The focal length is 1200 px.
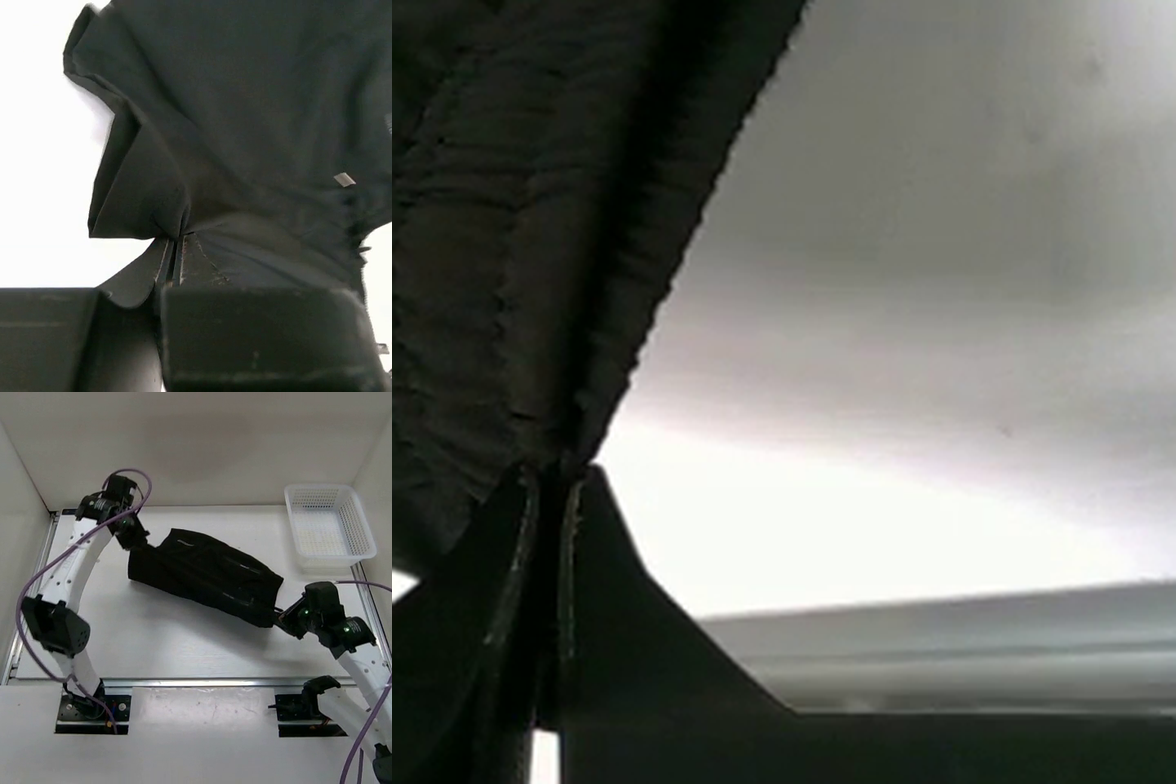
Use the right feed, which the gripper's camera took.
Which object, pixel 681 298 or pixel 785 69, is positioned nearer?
pixel 785 69

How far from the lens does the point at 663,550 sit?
0.353 meters

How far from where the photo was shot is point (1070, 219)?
240 mm

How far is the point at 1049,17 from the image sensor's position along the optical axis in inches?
8.83

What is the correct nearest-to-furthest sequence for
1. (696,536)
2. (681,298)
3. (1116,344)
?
(1116,344), (681,298), (696,536)

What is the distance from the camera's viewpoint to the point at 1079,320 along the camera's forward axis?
0.250 meters

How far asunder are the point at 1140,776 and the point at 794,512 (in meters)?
0.284

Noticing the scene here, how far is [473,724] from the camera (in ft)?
0.244

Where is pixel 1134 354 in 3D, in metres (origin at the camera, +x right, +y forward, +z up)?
(0.068, 0.247, 0.008)

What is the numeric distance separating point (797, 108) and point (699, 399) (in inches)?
3.47

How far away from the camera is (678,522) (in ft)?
1.128

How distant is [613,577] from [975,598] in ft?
0.668

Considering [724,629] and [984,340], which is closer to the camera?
[984,340]

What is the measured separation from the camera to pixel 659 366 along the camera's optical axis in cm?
31.9

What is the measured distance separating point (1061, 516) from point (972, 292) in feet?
0.178

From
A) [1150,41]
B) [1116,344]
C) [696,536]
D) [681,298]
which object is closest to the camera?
[1150,41]

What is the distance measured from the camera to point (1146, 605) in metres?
0.273

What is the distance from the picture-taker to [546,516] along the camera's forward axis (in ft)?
0.406

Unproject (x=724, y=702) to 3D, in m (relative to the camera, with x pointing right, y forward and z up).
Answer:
(-0.004, 0.079, -0.020)

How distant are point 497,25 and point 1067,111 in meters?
0.119

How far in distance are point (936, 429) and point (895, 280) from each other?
37mm

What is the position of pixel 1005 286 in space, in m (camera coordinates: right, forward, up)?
(0.045, 0.254, 0.022)
